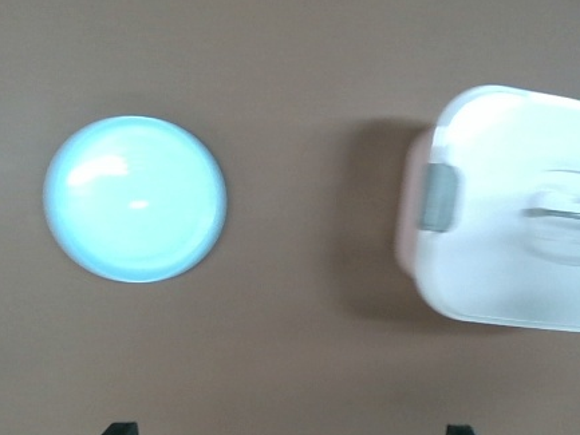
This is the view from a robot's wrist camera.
The blue plate measures 196 mm across.
The range from the camera to the blue plate is 588 mm.
